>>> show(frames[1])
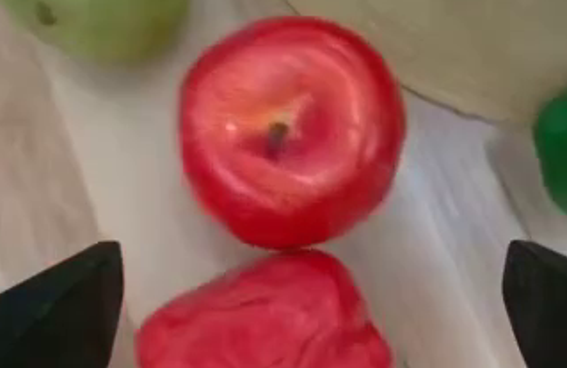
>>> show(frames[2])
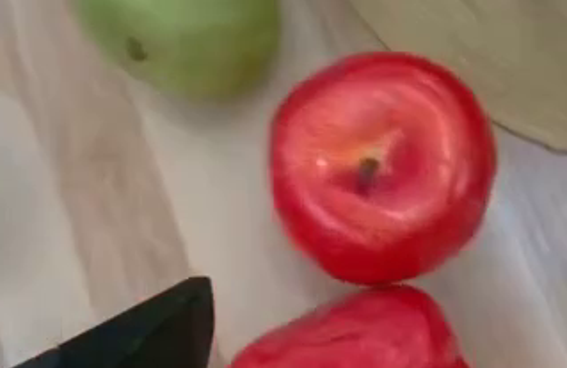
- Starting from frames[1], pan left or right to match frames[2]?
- Left.
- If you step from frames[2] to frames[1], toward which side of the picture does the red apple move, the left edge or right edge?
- Left edge.
